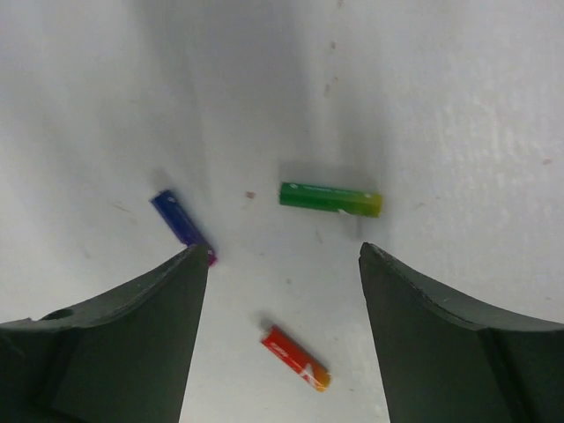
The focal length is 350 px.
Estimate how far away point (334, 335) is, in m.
0.177
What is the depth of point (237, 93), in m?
0.144
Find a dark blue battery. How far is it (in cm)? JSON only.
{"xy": [167, 204], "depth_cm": 16.1}
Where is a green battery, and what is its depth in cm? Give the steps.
Position in the image: (326, 198)
Edges: (279, 193), (381, 205)
Apparent span = sqrt((381 - 279)^2 + (205 - 193)^2) = 103 px
Physical span: about 4.3 cm
Depth = focal length * physical span / apparent span = 350 * 4.3 / 103 = 14.6 cm
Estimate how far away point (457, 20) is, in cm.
12.0
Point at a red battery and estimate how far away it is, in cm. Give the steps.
Position in the image: (277, 341)
Edges: (267, 333), (328, 385)
Apparent span = sqrt((328 - 267)^2 + (385 - 333)^2) = 80 px
Physical span: about 4.3 cm
Depth = focal length * physical span / apparent span = 350 * 4.3 / 80 = 18.8 cm
